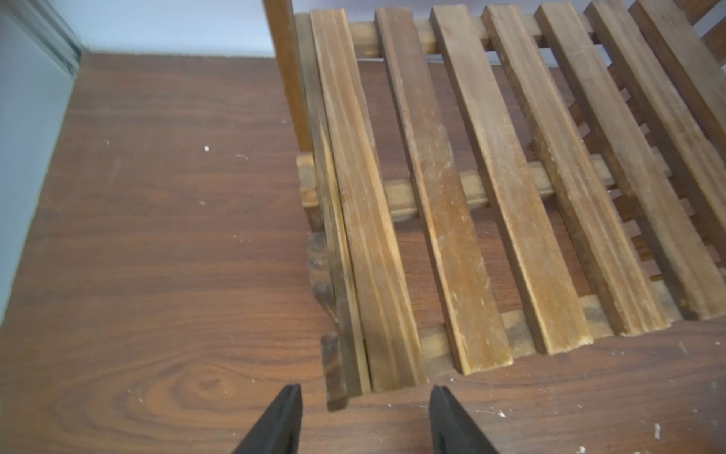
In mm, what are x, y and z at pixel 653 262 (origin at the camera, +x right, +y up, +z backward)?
(164, -13, -143)

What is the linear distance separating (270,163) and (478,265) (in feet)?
0.916

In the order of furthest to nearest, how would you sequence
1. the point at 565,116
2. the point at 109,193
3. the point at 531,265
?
the point at 109,193
the point at 565,116
the point at 531,265

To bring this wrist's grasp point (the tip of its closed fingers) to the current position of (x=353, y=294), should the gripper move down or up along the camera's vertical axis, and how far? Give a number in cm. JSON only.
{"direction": "up", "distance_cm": 2.7}

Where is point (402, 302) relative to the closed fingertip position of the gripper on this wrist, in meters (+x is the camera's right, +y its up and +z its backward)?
(0.017, 0.024, -0.012)

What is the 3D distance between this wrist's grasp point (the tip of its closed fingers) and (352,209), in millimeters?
67

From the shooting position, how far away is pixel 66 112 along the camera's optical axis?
319mm

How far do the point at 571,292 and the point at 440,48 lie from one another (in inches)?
5.94

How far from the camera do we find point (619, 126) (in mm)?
148

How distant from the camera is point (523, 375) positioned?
10.34 inches

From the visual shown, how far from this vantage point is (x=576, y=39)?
165 millimetres

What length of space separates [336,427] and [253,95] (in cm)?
38.4

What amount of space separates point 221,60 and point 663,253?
0.490 m

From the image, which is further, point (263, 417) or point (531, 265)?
point (531, 265)

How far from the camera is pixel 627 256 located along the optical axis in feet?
0.409

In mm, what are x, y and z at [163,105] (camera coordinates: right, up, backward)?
(-262, 161, -334)

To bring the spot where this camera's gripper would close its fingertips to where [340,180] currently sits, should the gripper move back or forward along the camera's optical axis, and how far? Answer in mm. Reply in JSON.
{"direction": "forward", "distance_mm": 30}

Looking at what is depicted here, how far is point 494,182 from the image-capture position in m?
0.132

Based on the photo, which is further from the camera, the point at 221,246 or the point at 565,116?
the point at 221,246

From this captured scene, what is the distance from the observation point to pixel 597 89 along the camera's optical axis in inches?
6.11

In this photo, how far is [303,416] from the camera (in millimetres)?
230

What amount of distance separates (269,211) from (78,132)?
10.14 inches

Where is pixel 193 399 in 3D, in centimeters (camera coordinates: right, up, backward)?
(-15.2, -13.7, -22.7)

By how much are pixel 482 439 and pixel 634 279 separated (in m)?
0.117

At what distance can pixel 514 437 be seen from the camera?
0.242m

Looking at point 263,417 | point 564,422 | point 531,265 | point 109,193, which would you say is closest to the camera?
point 263,417
